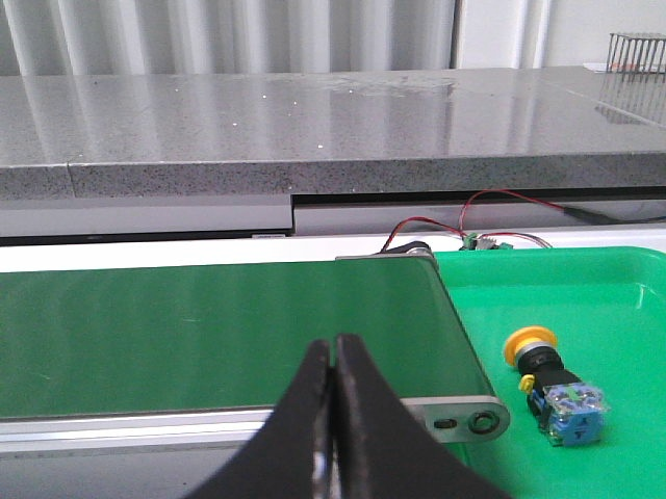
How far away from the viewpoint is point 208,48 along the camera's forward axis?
1043 mm

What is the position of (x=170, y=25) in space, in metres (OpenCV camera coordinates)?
(-0.322, -0.428, 1.043)

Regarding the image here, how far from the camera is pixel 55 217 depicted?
563 mm

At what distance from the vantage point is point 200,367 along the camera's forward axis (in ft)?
0.95

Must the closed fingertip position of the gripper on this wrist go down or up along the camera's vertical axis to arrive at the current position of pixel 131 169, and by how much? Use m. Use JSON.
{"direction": "up", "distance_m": 0.102}

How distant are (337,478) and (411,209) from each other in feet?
1.66

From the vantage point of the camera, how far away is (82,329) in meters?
0.32

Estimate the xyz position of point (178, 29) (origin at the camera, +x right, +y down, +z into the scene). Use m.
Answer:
(-0.304, -0.418, 1.038)

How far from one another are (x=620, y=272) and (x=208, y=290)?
0.37 m

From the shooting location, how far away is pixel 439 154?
1.808ft

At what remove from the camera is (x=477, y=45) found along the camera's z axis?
1.07 m

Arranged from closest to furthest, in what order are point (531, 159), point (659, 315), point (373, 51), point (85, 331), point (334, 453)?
point (334, 453), point (85, 331), point (659, 315), point (531, 159), point (373, 51)

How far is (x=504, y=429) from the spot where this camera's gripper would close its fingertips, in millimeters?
185

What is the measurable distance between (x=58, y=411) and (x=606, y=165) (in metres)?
0.54

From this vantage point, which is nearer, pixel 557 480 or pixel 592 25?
pixel 557 480

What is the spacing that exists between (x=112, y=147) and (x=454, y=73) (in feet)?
2.31

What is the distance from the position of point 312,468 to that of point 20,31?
1200 mm

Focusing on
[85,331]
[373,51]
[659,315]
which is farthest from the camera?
[373,51]

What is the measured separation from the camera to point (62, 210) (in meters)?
0.56

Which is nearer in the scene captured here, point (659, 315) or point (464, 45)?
point (659, 315)

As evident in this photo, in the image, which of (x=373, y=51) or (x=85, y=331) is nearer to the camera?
(x=85, y=331)

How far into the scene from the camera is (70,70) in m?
1.06

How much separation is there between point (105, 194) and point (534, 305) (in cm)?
43.8

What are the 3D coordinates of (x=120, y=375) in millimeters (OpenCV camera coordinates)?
(-115, 76, 284)

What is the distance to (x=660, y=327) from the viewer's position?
41.9 cm

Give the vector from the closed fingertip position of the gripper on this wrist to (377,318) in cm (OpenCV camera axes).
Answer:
(2.7, 2.0, 21.1)

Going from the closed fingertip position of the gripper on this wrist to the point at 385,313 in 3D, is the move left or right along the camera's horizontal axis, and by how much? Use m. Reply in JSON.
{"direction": "right", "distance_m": 0.033}
